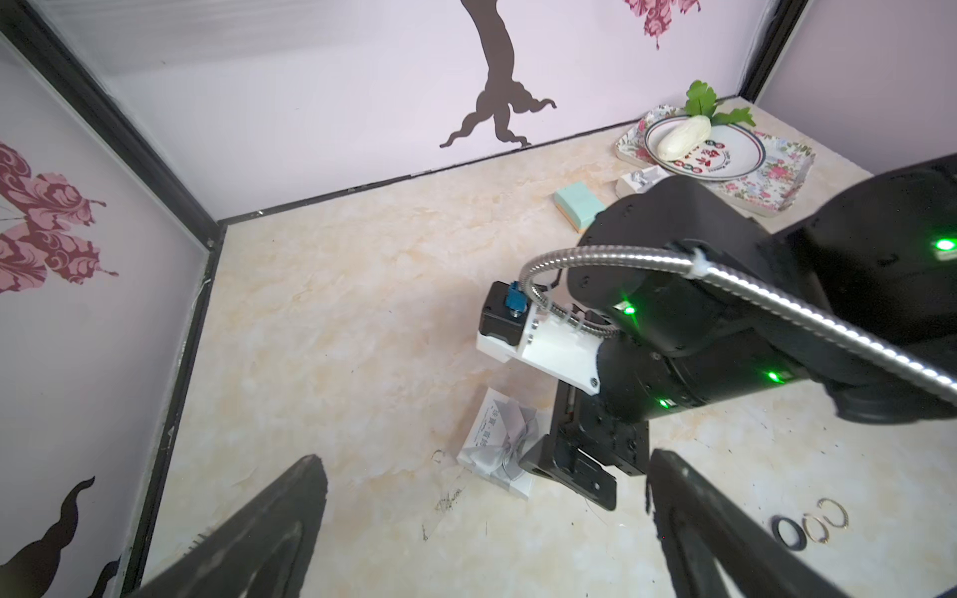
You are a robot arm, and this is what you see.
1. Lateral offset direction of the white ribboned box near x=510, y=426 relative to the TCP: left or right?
right
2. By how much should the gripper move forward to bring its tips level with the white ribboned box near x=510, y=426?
About 173 mm.
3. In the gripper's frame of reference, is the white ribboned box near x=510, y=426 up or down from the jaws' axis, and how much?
Down: 177 mm.
